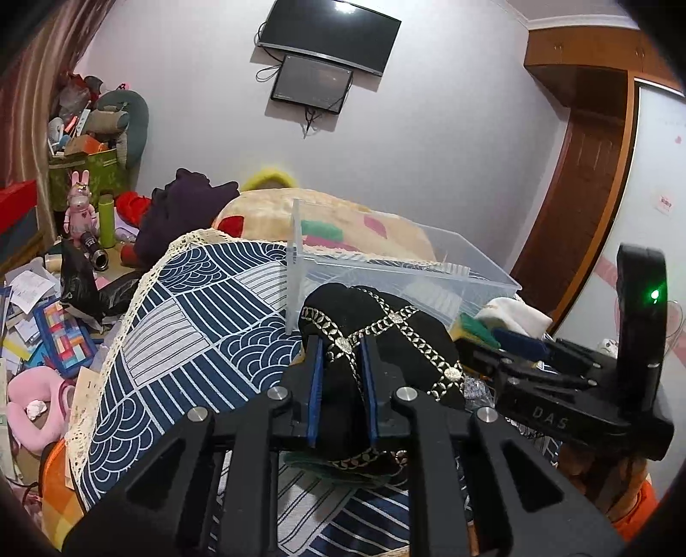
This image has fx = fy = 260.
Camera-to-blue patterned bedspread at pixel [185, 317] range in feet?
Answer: 0.7 feet
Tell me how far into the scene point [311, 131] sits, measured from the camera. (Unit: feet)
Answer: 4.4 feet
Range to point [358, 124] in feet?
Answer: 4.5 feet
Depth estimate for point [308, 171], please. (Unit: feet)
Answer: 4.8 feet
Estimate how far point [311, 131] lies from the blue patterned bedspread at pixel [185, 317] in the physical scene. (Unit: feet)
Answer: 4.7 feet
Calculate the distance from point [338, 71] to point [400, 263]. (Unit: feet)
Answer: 4.3 feet
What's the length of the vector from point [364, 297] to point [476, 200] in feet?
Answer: 6.6 feet
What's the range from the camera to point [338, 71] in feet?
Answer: 3.6 feet
